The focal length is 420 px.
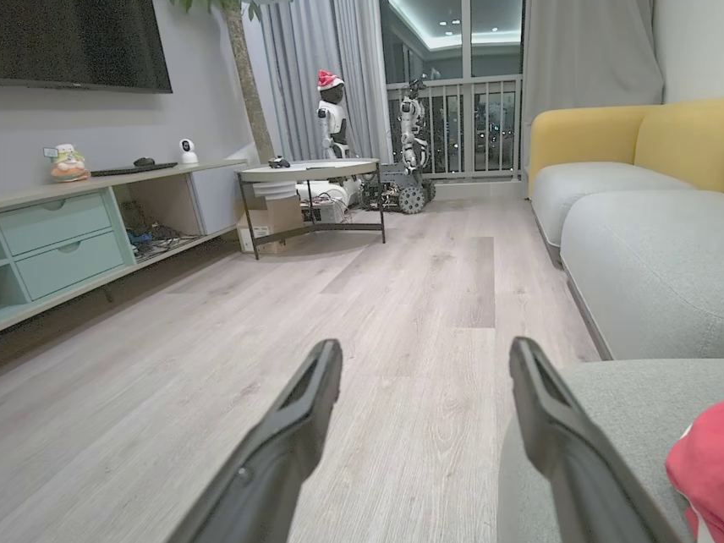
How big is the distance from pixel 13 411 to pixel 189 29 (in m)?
2.32

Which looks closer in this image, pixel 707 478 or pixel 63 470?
pixel 707 478

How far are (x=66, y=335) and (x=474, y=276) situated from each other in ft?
5.17

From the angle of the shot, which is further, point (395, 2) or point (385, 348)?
point (395, 2)

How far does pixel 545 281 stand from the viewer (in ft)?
5.35

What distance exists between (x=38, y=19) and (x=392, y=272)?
1.71 metres

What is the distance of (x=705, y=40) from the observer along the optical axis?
6.851 feet

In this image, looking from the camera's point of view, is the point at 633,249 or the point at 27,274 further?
the point at 27,274

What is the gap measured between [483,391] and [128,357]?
112.5cm

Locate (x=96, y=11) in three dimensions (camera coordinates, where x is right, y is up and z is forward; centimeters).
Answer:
(-116.3, 115.1, 204.3)

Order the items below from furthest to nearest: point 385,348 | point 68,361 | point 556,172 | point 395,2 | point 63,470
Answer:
point 395,2
point 556,172
point 68,361
point 385,348
point 63,470

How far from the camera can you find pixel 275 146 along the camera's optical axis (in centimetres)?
341.0

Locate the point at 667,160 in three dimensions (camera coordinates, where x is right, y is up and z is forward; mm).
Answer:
(1460, 536, 1851)

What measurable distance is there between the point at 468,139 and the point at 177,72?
226.8cm

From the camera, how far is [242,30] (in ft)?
8.97

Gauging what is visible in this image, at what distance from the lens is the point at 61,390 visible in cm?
130.3

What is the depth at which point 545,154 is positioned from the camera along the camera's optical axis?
2593 mm

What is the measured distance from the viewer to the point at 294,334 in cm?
144.6

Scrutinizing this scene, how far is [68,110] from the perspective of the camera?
1994mm

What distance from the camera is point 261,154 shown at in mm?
2976

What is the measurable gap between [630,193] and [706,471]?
1.40m

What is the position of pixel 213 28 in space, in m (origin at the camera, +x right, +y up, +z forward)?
(-0.931, 1.549, 2.878)

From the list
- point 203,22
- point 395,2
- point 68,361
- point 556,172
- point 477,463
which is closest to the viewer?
point 477,463
